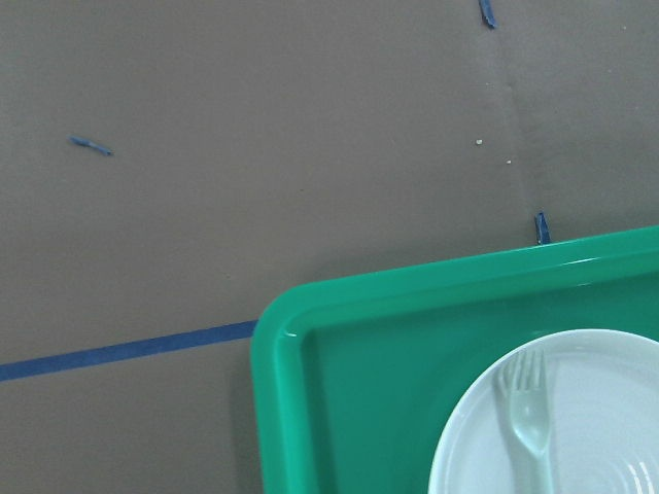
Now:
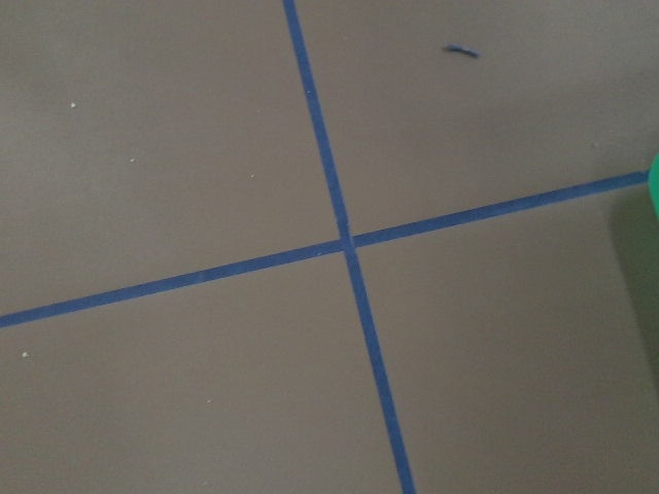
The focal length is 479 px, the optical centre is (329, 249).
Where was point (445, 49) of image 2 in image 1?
[69, 142]
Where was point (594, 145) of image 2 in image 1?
[229, 279]
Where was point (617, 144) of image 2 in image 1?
[257, 280]
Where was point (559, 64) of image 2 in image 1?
[203, 173]
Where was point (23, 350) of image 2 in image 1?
out of view
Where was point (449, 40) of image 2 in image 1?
[76, 132]
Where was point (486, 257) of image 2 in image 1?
[70, 420]
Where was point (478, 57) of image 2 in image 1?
[109, 155]
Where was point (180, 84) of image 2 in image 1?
out of view
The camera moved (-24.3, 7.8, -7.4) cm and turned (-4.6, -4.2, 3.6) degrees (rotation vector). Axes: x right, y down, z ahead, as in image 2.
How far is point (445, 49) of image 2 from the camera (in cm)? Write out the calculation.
Same point in image 1: (69, 142)
Lens distortion: small
Without the rotation = (69, 142) rotated by (4.6, 4.2, -3.6) degrees = (101, 121)
Disparity in x = 101 - 445 = -344 px
Pixels from centre = 101 - 329 = -228 px
Depth = (focal length · move right - pixels from centre · move ahead) / disparity = (479 · (-24.3) - (-228) · (-7.4)) / (-344) = (-11639.7 - 1687.2) / (-344) = -13326.9 / (-344) = 38.7 cm
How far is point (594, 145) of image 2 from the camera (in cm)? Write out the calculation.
Same point in image 1: (229, 279)
Lens distortion: small
Without the rotation = (229, 279) rotated by (4.6, 4.2, -3.6) degrees = (266, 245)
Disparity in x = 266 - 594 = -328 px
Pixels from centre = 266 - 329 = -63 px
Depth = (focal length · move right - pixels from centre · move ahead) / disparity = (479 · (-24.3) - (-63) · (-7.4)) / (-328) = (-11639.7 - 466.2) / (-328) = -12105.9 / (-328) = 36.9 cm
